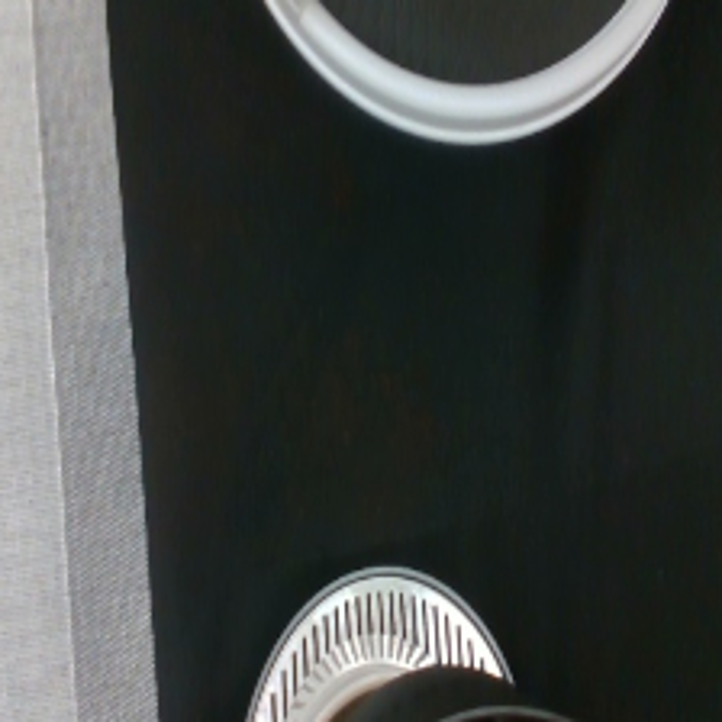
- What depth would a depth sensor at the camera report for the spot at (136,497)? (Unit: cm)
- about 43.1 cm
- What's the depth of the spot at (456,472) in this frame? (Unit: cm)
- about 44.5 cm
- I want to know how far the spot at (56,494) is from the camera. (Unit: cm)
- about 42.9 cm
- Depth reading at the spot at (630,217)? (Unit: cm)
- about 46.9 cm
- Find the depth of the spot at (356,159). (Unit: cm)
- about 46.0 cm
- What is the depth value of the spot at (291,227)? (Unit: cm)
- about 45.3 cm
